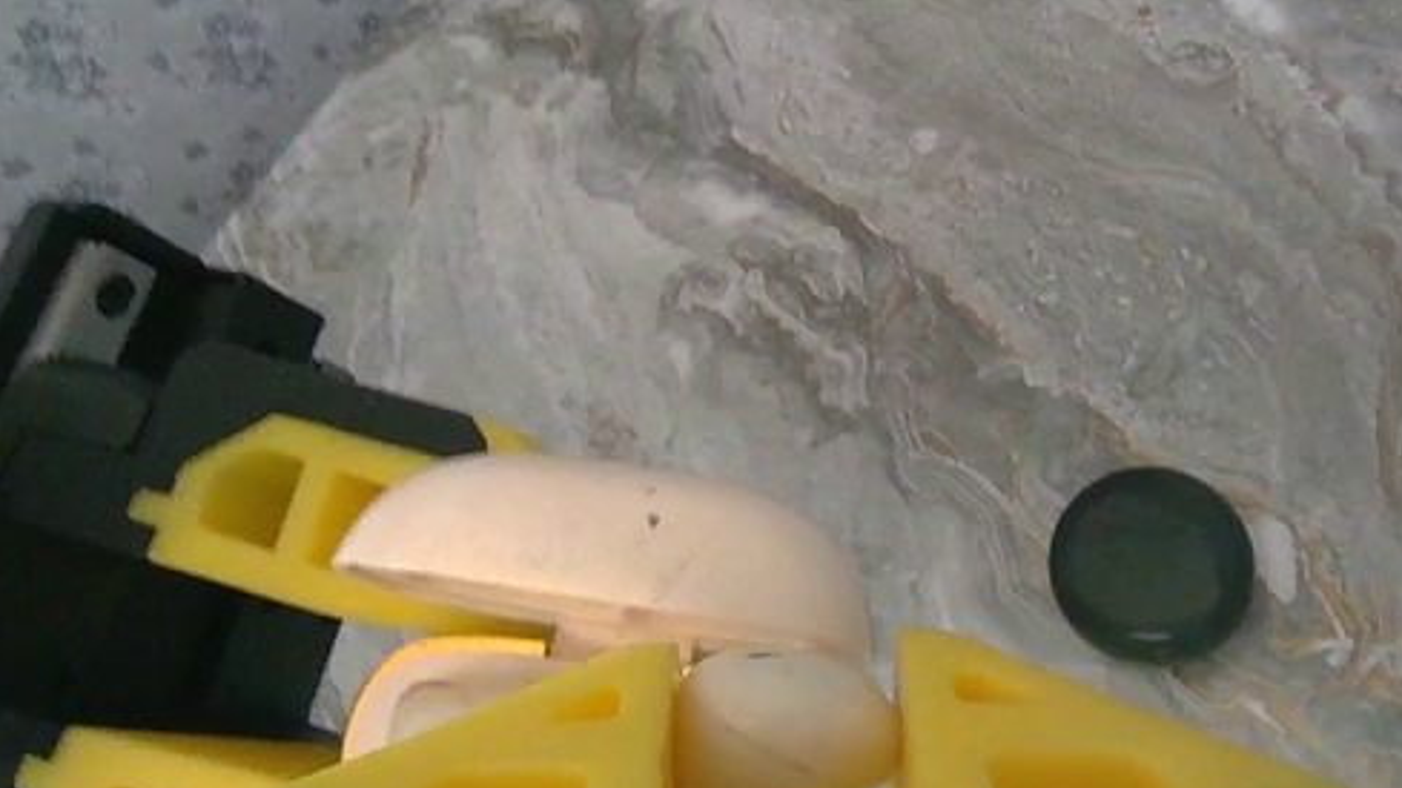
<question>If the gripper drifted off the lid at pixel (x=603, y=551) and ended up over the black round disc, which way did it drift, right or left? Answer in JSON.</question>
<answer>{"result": "right"}</answer>
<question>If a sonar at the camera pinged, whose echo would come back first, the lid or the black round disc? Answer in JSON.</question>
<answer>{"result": "the lid"}</answer>
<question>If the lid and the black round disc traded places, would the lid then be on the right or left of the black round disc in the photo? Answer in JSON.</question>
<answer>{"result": "right"}</answer>
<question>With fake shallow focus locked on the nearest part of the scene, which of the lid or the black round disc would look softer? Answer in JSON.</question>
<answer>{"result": "the black round disc"}</answer>
